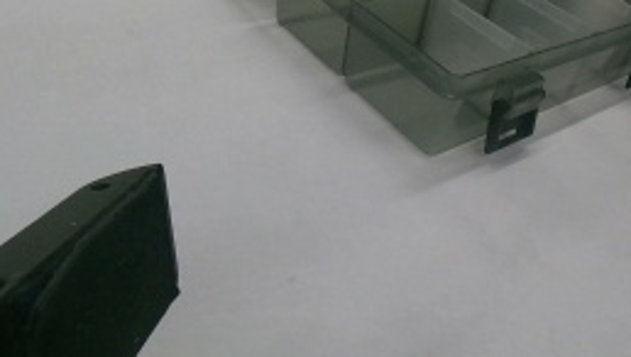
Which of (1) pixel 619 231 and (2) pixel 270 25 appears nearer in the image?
(1) pixel 619 231

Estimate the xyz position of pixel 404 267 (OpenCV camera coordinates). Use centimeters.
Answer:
(3.0, 3.0, 17.6)

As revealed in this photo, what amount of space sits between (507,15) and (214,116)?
0.161m

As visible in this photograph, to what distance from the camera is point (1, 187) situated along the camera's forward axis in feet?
0.614

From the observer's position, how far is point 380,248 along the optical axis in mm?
182

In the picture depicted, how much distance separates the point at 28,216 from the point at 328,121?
0.378 ft

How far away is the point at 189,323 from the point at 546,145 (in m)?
0.171

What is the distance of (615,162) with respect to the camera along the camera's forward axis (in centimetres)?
23.0

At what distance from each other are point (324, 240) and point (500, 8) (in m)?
0.171

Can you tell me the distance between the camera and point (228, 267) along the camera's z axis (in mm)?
171

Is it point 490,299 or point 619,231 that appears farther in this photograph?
point 619,231

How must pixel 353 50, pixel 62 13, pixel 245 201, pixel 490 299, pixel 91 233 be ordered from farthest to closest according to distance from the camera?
pixel 62 13
pixel 353 50
pixel 245 201
pixel 490 299
pixel 91 233

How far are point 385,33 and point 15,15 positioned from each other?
6.94 inches

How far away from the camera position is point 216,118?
224 millimetres

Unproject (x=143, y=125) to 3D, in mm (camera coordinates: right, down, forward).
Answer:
(-66, -21, 216)

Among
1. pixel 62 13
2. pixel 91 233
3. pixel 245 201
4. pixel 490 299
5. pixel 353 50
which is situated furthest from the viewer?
pixel 62 13

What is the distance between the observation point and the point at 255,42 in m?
0.270

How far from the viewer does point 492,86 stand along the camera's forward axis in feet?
0.663

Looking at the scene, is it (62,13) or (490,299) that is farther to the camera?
(62,13)

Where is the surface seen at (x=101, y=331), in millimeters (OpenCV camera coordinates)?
(-28, 20, 73)

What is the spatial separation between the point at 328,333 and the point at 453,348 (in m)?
0.038

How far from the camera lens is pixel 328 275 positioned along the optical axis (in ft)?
0.564

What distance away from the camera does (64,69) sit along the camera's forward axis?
0.781 ft
